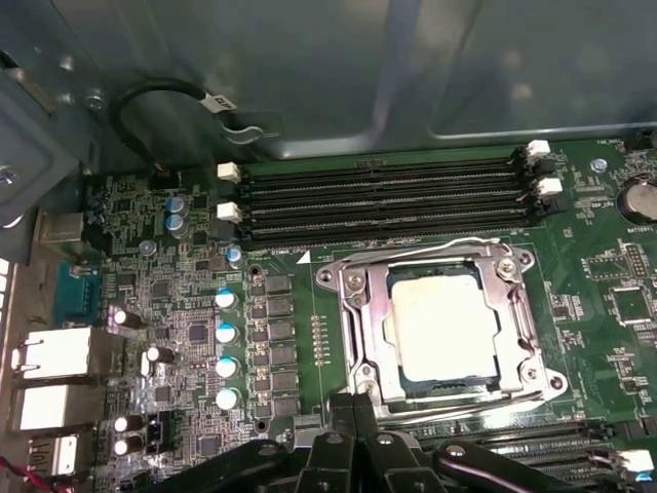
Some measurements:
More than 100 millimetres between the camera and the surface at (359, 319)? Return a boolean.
True

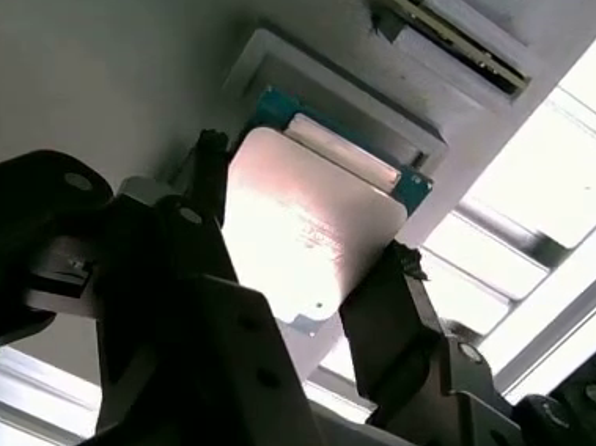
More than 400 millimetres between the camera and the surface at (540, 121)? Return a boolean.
False

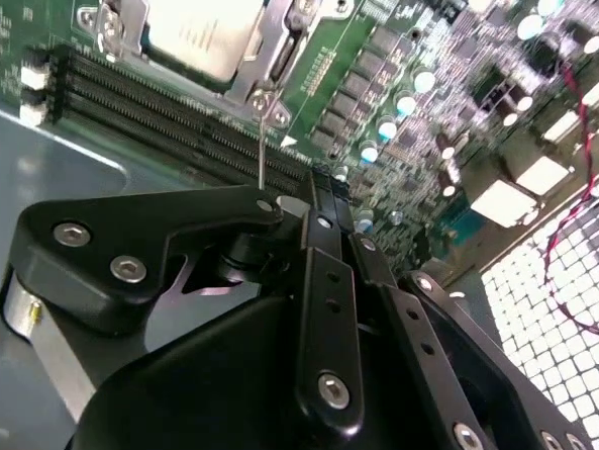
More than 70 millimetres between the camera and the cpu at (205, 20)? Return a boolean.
True

